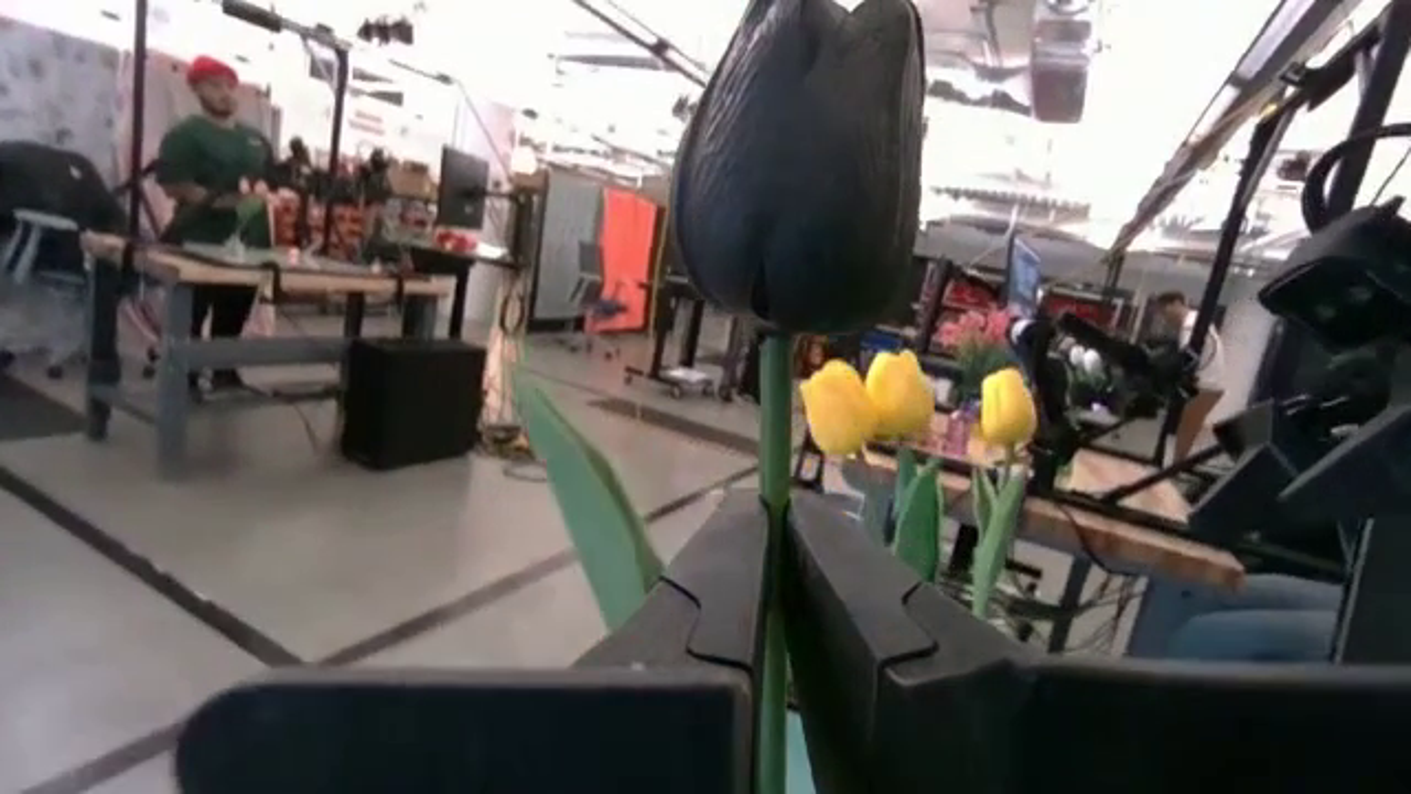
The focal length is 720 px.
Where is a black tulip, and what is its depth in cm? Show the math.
Position in the image: (799, 153)
Edges: (673, 167), (920, 167)
Size in pixels = 920 - 673 = 247 px
Actual size ≈ 3.3 cm
Depth = focal length · actual size / size in pixels = 720 · 3.3 / 247 = 9.6 cm
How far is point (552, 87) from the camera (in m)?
5.061
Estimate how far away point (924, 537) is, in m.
0.372
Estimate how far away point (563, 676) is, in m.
0.035
